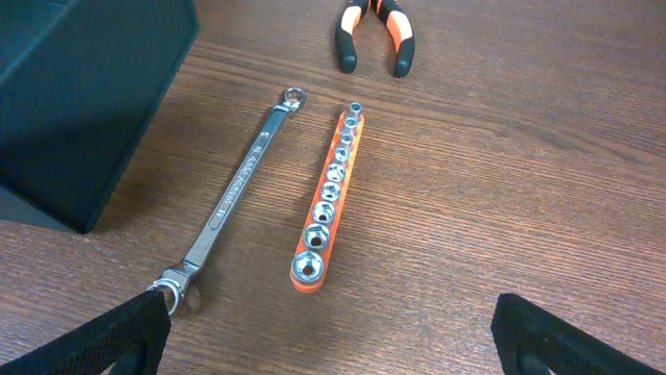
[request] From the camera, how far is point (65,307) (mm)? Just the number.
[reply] 166
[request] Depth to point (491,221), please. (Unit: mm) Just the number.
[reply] 207
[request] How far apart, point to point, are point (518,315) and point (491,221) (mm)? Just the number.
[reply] 135
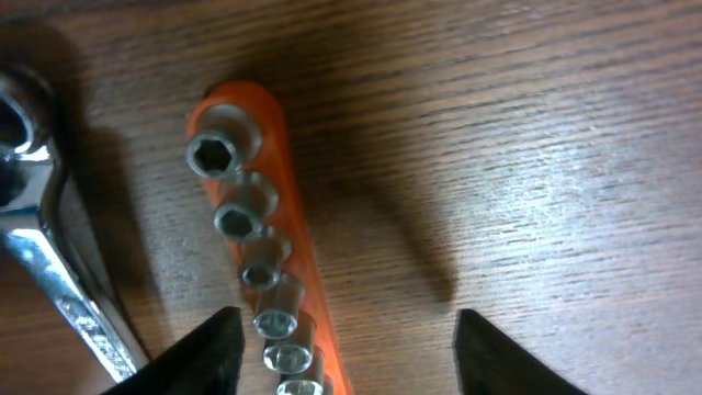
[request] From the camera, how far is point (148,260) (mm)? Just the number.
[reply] 93
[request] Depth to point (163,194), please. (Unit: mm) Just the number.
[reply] 83
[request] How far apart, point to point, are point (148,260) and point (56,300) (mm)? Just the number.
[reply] 20
